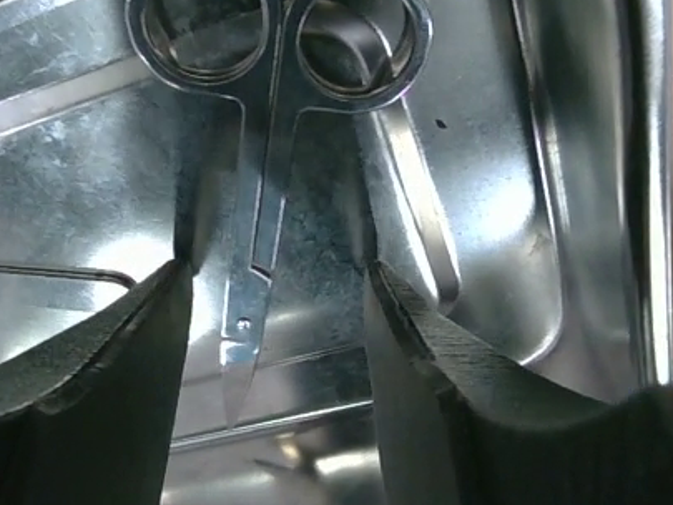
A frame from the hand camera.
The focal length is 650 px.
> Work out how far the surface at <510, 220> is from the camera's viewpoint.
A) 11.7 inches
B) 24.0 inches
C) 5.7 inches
C)
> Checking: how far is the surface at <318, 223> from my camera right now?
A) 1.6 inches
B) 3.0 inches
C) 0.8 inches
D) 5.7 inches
D)
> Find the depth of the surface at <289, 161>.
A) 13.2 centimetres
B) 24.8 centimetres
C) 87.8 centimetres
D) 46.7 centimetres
A)
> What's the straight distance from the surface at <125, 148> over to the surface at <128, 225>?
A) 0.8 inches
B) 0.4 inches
A)
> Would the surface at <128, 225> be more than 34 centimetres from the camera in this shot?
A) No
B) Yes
A)
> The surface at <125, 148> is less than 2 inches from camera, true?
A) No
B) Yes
A)
